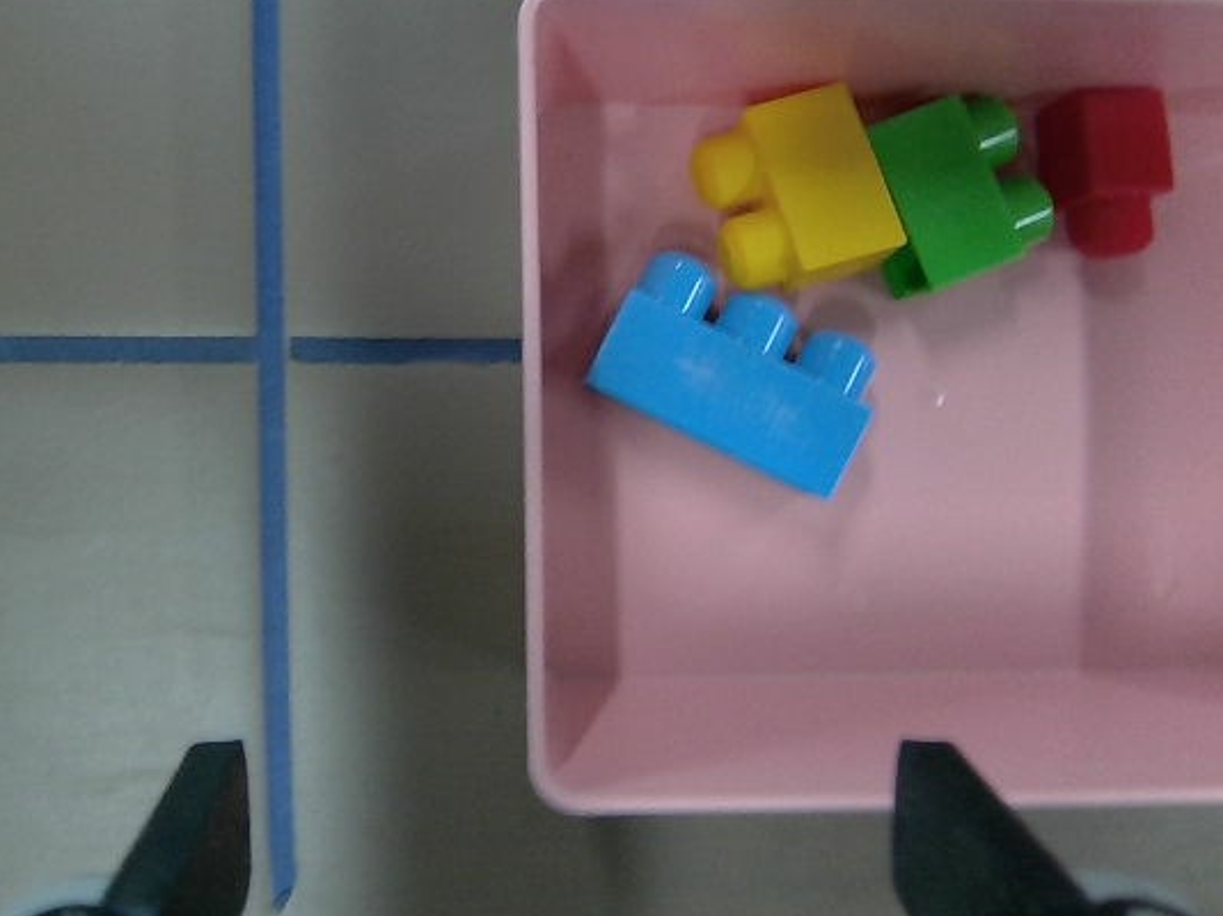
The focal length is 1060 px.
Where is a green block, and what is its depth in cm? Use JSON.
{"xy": [972, 223], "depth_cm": 36.0}
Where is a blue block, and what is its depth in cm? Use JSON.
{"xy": [722, 383], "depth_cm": 36.1}
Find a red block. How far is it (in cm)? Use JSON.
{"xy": [1102, 145], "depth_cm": 36.6}
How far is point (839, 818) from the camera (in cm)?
42.2
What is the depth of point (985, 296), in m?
0.413
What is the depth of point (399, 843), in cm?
41.3
